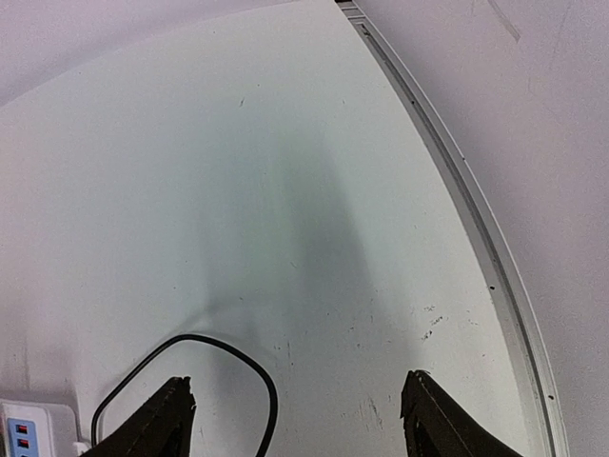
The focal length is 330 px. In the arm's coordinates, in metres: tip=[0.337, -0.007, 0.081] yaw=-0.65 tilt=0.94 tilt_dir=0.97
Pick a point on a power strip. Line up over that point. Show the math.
Power strip: pixel (49, 419)
Spot straight below the gripper: (308, 391)
Error right in the image ≈ -0.170 m
Error up in the image ≈ -0.036 m
Image right, in the arm's axes = (cos(yaw), sin(yaw)) = (cos(-0.65), sin(-0.65)) = (0.796, -0.605)
Image up, in the arm's axes = (-sin(yaw), cos(yaw)) = (0.605, 0.796)
Move = error right * image right + error up * image up = -0.170 * (0.796, -0.605) + (-0.036) * (0.605, 0.796) = (-0.157, 0.074) m
Target = tip + move = (0.337, -0.007) + (-0.157, 0.074) = (0.180, 0.067) m
Distance to move = sqrt((-0.157)^2 + 0.074^2) = 0.174 m
Lined up to begin with (within 0.02 m)? 0.174 >= 0.02, so no
